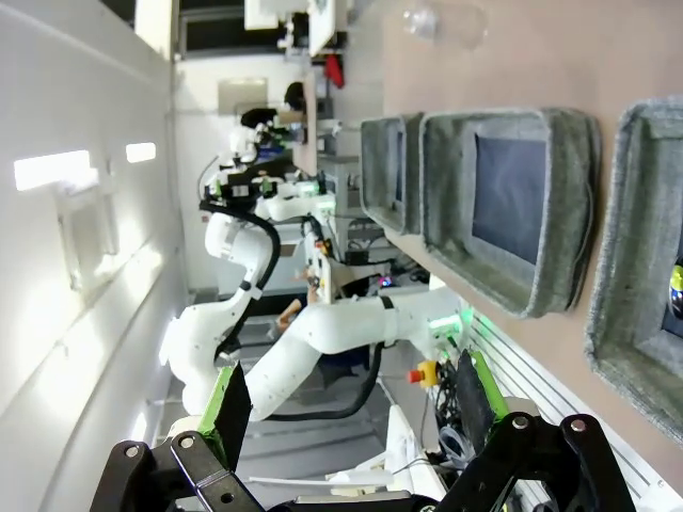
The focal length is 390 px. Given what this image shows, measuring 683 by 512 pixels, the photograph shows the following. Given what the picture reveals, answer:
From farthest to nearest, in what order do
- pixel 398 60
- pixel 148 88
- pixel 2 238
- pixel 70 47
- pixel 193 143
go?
pixel 193 143 → pixel 148 88 → pixel 70 47 → pixel 2 238 → pixel 398 60

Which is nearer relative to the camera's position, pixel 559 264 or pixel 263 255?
pixel 559 264

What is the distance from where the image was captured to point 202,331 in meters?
0.891

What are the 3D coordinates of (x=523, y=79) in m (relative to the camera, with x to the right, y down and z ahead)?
(0.240, -0.240, 0.430)

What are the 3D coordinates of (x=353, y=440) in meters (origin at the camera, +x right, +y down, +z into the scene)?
(0.149, 1.793, 3.706)

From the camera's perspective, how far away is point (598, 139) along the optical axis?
32.4 cm

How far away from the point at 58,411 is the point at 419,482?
213.9 cm

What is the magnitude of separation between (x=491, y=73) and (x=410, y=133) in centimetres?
18.0

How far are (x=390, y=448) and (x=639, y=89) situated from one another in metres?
1.166

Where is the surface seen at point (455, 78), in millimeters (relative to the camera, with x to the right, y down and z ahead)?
(198, -317, 597)

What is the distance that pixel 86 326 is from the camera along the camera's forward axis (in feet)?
7.954

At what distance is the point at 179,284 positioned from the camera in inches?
204.92

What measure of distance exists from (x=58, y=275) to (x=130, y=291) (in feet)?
4.403

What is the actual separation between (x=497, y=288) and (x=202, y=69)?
604.3 cm

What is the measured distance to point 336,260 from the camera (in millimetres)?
2431

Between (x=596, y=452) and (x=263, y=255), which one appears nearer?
(x=596, y=452)

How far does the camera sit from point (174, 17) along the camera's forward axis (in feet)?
15.589

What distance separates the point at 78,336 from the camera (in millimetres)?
2274

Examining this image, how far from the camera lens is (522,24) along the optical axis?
1.318ft

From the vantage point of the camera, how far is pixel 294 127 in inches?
101.28

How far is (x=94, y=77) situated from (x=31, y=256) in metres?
1.822

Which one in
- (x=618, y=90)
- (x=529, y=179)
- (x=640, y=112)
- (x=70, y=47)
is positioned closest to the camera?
(x=640, y=112)

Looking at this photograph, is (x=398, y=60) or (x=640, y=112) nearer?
(x=640, y=112)
